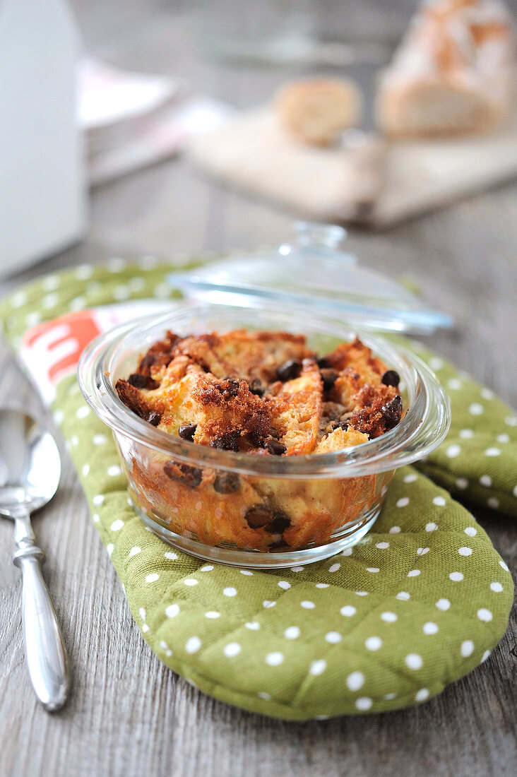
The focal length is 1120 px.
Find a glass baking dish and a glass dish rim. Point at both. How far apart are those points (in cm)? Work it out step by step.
Glass baking dish: at (244, 481), depth: about 39.6 cm
Glass dish rim: at (314, 465), depth: about 39.2 cm
Gap in the image plane: about 2.6 cm
Depth gap = 39.6 - 39.2 = 0.4 cm
Straight-line distance = sqrt(gap in the image plane^2 + depth gap^2) = sqrt(2.6^2 + 0.4^2) = 2.6 cm
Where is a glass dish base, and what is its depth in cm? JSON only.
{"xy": [264, 558], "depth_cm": 41.5}
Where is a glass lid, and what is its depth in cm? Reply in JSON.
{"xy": [313, 285], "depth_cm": 51.6}
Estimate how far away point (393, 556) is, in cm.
42.4
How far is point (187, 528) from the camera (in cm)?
41.9
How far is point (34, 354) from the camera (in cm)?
54.2
